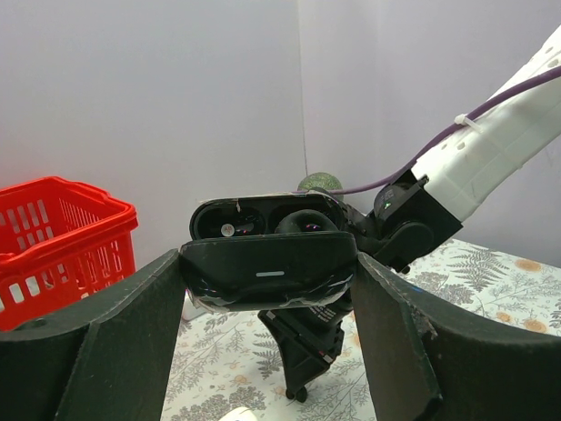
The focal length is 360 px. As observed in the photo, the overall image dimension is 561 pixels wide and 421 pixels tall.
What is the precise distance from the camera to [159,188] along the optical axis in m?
0.78

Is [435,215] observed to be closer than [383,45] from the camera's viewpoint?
Yes

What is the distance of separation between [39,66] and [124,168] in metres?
0.22

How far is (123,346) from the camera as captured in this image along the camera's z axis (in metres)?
0.09

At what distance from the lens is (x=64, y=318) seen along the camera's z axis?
0.08 m

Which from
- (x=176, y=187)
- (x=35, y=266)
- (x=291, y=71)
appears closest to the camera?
(x=35, y=266)

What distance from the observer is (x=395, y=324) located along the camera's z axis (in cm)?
9.5

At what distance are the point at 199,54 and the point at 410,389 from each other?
2.667 ft

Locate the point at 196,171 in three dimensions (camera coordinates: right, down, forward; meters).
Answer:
(-0.197, -0.092, 0.838)

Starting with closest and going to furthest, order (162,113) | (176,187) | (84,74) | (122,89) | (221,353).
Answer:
1. (221,353)
2. (84,74)
3. (122,89)
4. (162,113)
5. (176,187)

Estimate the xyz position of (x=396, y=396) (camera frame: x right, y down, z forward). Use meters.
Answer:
(0.031, 0.049, 0.093)

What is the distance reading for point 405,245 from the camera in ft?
1.07

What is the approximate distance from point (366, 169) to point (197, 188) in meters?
0.43

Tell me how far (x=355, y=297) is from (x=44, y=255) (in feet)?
1.15

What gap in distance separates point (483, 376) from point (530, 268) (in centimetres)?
73.7

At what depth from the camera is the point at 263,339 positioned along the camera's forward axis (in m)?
0.55

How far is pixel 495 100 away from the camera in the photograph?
0.30 metres

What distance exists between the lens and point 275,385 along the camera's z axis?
18.36 inches

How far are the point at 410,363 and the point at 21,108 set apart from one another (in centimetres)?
71.2

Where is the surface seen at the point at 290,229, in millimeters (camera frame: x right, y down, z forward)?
(4, 7, 135)

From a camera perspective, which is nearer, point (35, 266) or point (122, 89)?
point (35, 266)

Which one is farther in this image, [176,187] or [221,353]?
[176,187]

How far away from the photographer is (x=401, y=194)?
33.9 cm
